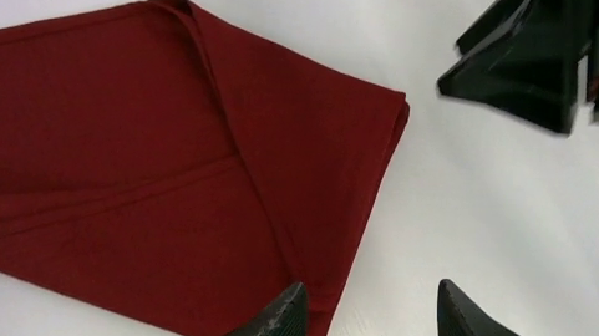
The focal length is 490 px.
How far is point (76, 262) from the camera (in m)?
0.32
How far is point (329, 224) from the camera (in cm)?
38.4
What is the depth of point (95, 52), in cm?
35.8
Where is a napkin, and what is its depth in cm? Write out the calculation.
Location: (156, 167)
Edges: (103, 308), (211, 14)
Apparent size = sqrt((211 - 103)**2 + (308 - 14)**2) = 313 px
True size ~ 24.1 cm
Depth = focal length * true size / apparent size = 490 * 24.1 / 313 = 37.7 cm
